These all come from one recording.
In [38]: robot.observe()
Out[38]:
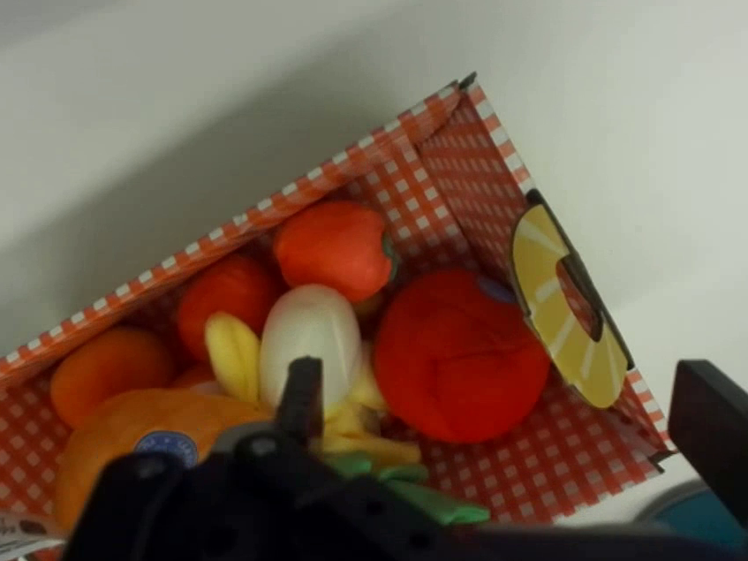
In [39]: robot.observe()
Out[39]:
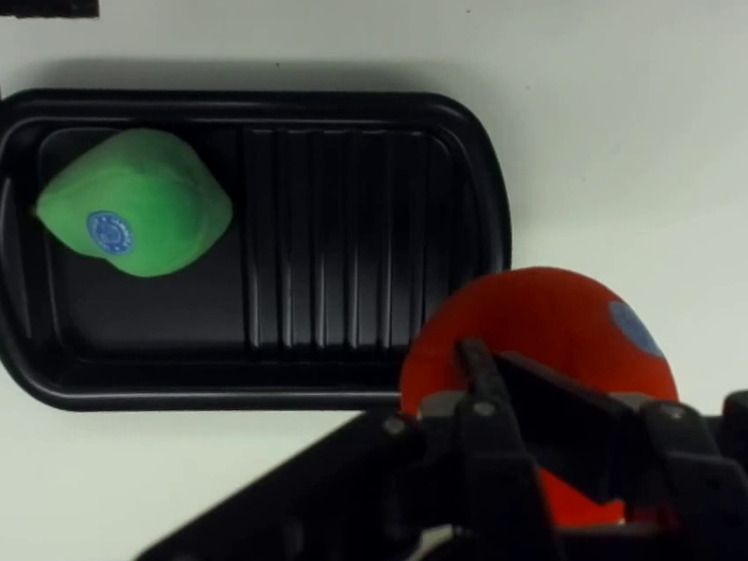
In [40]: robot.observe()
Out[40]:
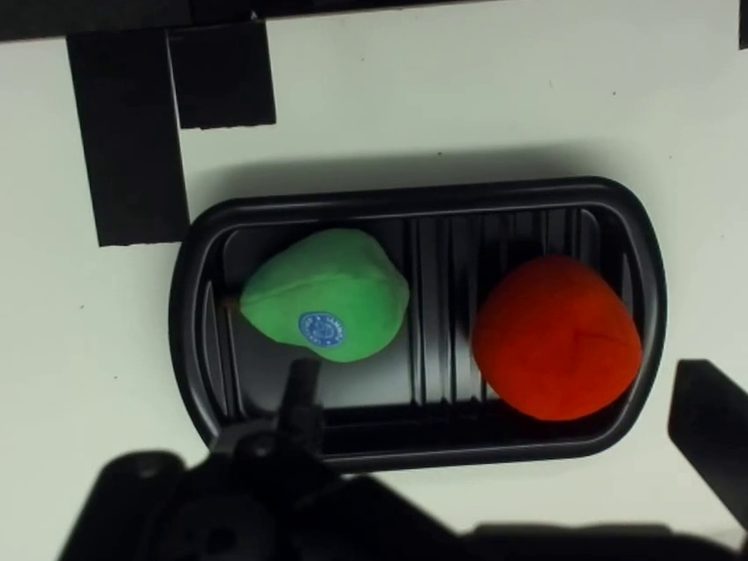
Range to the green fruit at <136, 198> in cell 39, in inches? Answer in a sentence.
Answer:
The green fruit at <136, 198> in cell 39 sits 10.4 in from the camera.
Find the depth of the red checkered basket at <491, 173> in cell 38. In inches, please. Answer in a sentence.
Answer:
The camera is separated from the red checkered basket at <491, 173> in cell 38 by 9.8 in.
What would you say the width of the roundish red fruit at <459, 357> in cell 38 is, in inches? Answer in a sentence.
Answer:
The real width of the roundish red fruit at <459, 357> in cell 38 is roughly 3.1 in.
